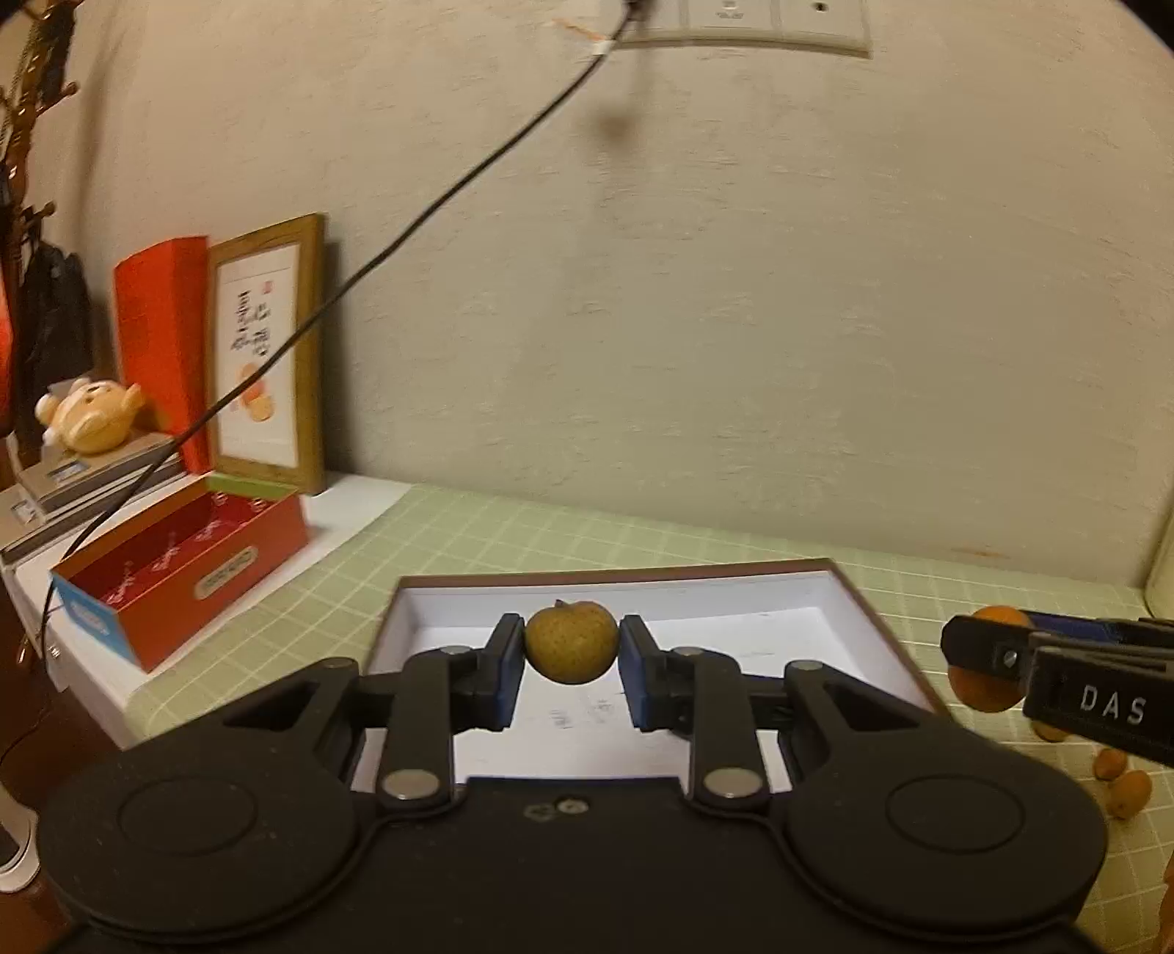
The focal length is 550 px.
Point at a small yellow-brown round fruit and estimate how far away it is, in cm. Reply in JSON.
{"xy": [572, 641], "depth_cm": 13.7}
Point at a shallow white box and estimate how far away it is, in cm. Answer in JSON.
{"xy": [768, 614], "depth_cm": 40.1}
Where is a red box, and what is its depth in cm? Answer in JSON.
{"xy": [161, 286], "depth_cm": 59.0}
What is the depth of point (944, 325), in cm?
39.9
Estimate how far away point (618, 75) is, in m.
0.407
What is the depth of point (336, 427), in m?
0.683
